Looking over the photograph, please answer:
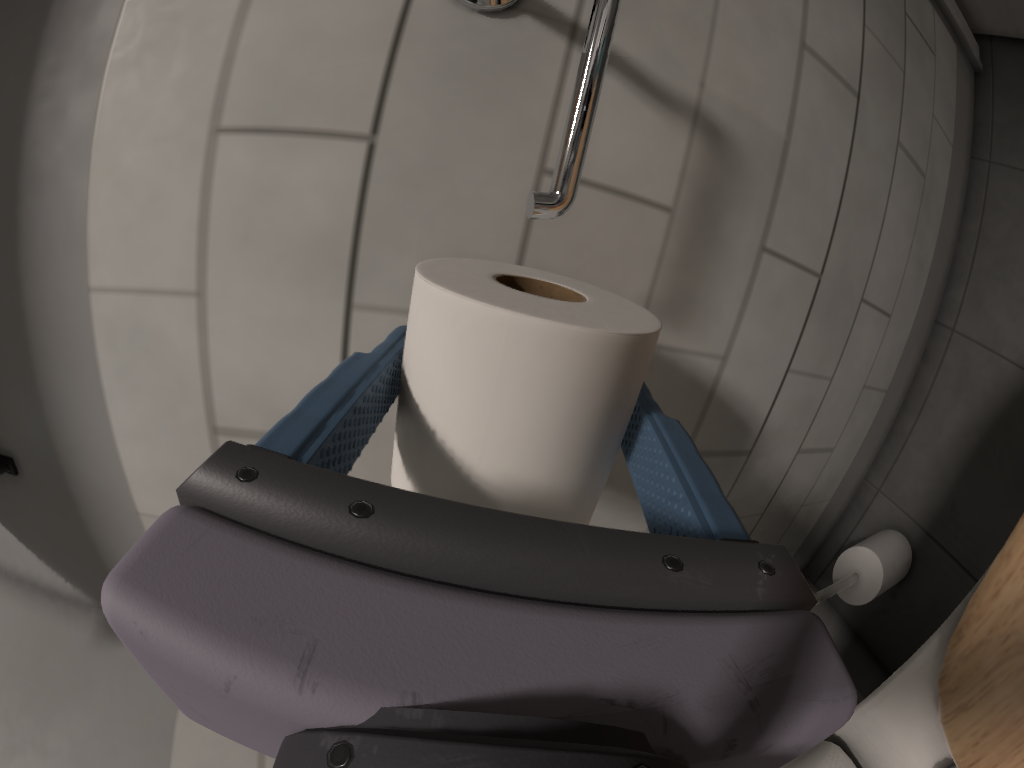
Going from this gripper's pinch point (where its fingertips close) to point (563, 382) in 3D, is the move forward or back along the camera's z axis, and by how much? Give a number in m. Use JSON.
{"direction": "back", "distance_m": 0.081}

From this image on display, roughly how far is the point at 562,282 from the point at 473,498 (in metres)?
0.107

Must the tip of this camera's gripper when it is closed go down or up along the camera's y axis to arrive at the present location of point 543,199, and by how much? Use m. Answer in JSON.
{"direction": "up", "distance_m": 0.075}

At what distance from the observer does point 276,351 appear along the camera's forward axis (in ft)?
0.793

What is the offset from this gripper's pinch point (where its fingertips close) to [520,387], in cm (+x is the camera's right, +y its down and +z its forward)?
(0.0, 0.7, -8.0)

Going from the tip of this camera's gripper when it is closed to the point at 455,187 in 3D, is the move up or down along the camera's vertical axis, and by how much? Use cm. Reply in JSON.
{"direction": "up", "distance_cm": 10.8}

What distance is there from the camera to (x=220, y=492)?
6.2cm

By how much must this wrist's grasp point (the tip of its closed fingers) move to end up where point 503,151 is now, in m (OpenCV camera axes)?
(-0.008, -0.131, 0.016)

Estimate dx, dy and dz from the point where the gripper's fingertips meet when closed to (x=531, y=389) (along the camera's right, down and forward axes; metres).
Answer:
(0.003, 0.008, -0.080)

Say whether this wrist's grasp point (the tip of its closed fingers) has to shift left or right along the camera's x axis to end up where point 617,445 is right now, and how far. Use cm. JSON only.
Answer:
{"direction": "right", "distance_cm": 3.9}

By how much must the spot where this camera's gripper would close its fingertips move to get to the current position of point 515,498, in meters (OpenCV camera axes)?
(-0.001, 0.046, -0.063)

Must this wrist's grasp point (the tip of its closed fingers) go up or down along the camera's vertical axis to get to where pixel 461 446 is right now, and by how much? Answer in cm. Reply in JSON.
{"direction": "down", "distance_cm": 2.7}

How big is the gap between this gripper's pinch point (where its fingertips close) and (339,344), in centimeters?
12.1

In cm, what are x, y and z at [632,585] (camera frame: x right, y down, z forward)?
(2.1, 3.5, 6.6)

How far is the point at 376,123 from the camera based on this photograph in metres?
0.199

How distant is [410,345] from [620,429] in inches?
3.32

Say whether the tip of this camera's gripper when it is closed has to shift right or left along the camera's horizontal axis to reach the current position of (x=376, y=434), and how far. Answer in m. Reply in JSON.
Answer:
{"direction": "left", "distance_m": 0.097}

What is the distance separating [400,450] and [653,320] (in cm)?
11.4

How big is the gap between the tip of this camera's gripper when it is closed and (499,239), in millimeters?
92

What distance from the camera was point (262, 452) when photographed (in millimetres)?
75
